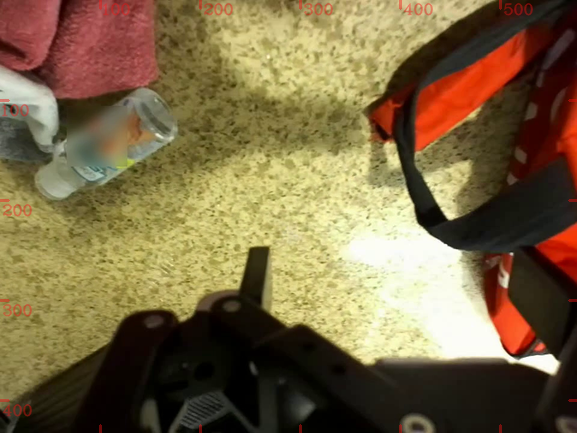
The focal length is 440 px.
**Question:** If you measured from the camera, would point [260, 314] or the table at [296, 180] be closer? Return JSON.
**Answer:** {"value": "point [260, 314]"}

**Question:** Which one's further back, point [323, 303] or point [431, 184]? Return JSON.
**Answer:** {"value": "point [323, 303]"}

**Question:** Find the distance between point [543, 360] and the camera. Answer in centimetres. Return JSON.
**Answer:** {"value_cm": 43.2}

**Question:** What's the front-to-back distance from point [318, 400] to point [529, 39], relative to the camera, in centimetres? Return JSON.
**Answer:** {"value_cm": 15.5}

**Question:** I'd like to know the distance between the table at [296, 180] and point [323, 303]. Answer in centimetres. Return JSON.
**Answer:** {"value_cm": 14.0}

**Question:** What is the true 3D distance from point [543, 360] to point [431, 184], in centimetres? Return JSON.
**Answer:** {"value_cm": 25.1}

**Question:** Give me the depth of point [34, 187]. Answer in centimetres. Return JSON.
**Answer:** {"value_cm": 32.6}

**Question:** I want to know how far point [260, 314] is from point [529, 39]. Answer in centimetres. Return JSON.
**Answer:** {"value_cm": 22.0}

